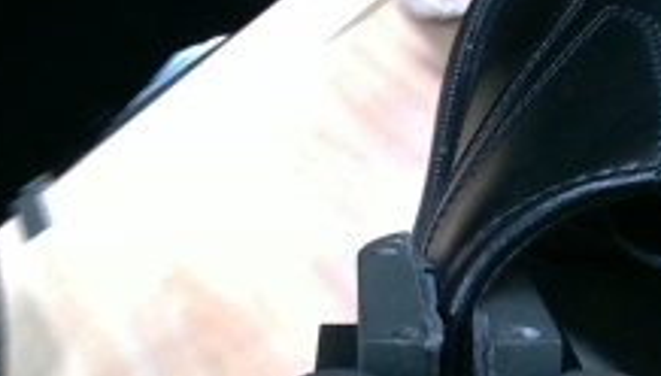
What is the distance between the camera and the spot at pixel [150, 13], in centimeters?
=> 128.1 cm
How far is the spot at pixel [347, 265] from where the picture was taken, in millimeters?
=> 372 mm
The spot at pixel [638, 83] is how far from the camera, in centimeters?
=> 8.9 cm
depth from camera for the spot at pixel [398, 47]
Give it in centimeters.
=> 45.2 cm
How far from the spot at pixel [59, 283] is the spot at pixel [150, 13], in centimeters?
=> 93.2 cm
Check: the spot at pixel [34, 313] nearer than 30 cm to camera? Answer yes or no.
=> No
